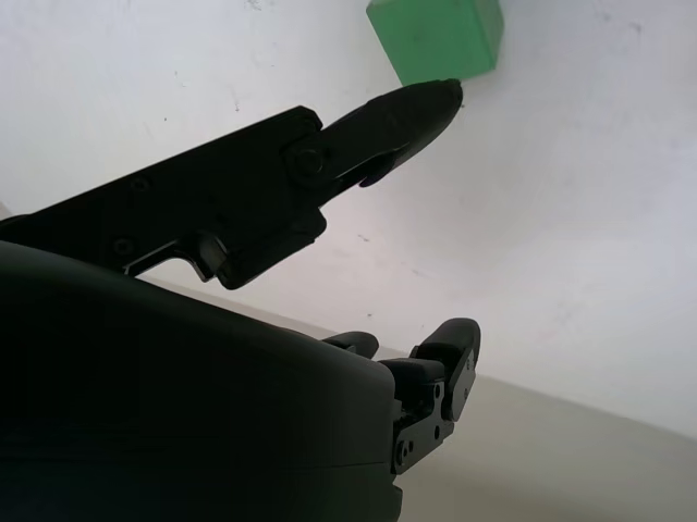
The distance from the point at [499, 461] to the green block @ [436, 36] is 24.7 inches.
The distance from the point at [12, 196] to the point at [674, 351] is 33.9 inches.
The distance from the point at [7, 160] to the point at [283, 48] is 17.8 inches.
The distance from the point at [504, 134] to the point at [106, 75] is 12.7 inches.
